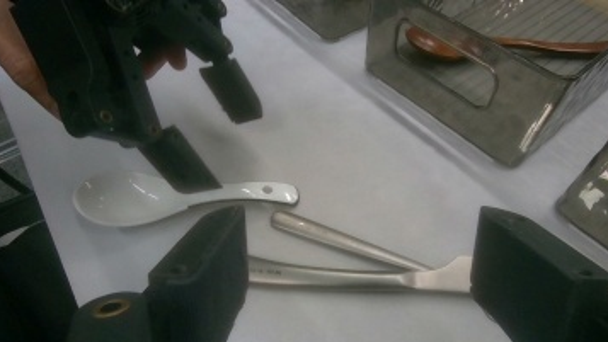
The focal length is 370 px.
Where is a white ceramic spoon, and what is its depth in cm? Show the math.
Position in the image: (123, 199)
Edges: (74, 199), (297, 199)
Span in the image = 297 − 74 = 223 px
Real span ≈ 13.3 cm
Distance from the camera = focal length × real span ÷ span in the image = 370 × 13.3 ÷ 223 = 22.1 cm
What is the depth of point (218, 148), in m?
0.270
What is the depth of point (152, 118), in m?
0.170
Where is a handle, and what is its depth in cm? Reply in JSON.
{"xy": [288, 222], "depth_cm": 23.2}
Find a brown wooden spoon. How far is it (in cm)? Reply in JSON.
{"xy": [583, 50], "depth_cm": 31.7}
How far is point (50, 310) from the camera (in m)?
0.233
